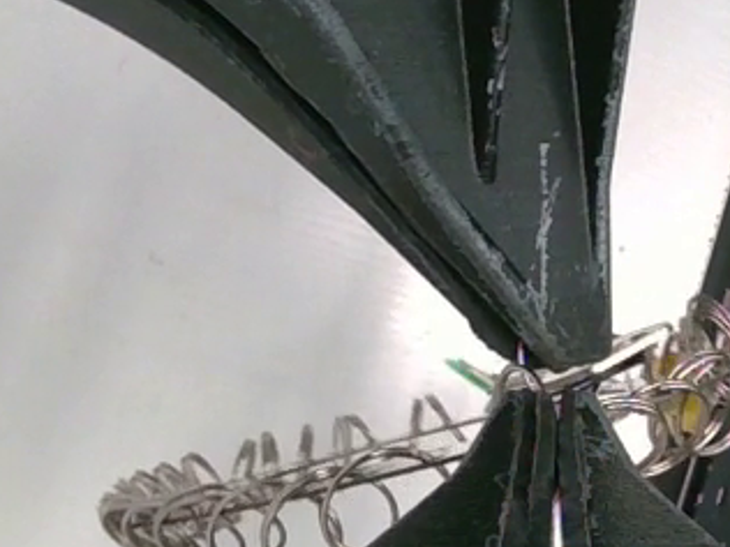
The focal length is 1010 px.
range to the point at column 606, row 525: 9 centimeters
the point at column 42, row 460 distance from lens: 43 centimeters
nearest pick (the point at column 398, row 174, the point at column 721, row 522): the point at column 398, row 174
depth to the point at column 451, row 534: 9 centimeters
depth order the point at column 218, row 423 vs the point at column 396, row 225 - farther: the point at column 218, row 423
